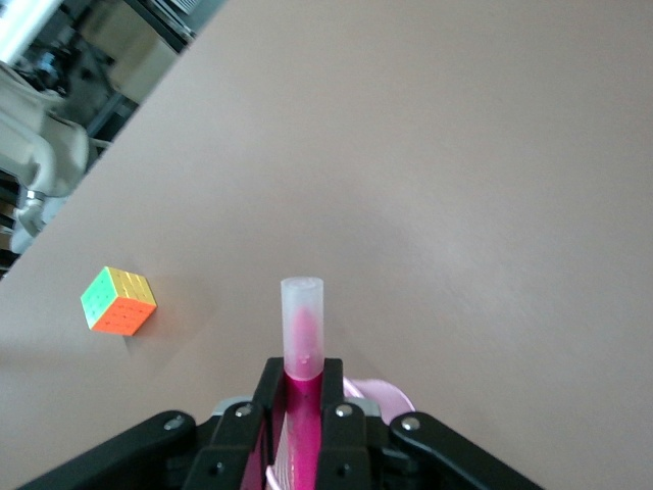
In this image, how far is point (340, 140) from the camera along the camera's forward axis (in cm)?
45.9

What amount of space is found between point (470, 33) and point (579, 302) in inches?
11.68

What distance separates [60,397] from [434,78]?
0.666m

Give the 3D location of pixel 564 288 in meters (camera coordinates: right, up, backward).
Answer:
(0.179, -0.030, -0.298)

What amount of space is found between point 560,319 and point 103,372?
22.08 inches

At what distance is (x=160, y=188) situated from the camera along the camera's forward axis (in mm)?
615

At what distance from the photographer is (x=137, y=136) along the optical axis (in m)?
0.703

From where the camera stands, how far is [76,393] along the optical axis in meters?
0.562

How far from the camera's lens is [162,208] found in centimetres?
59.6

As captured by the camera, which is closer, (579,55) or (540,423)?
(540,423)

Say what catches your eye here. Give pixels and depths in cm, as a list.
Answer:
- pale pink cup (386, 391): 33.6 cm
- pink marker (304, 343): 14.2 cm

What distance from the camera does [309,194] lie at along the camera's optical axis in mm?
457

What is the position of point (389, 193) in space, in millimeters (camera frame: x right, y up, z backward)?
(61, 57, -404)

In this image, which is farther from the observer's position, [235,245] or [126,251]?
[126,251]

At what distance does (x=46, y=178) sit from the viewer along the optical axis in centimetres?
136.8

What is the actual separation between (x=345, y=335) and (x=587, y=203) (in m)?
0.232

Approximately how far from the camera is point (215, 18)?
0.695 meters

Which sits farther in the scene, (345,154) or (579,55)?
(345,154)
